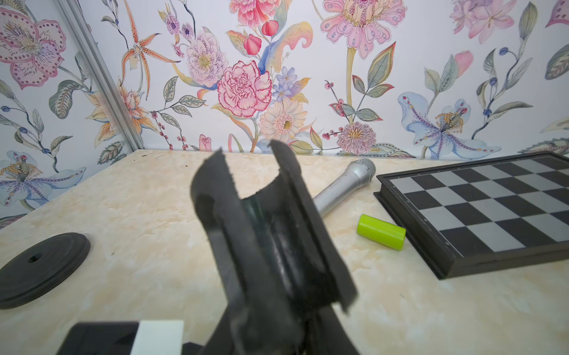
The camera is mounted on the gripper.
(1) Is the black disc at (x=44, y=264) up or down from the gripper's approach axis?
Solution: down
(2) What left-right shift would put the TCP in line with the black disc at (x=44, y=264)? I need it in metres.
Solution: 0.350m left
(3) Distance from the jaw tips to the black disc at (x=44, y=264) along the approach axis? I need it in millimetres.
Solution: approx. 141mm
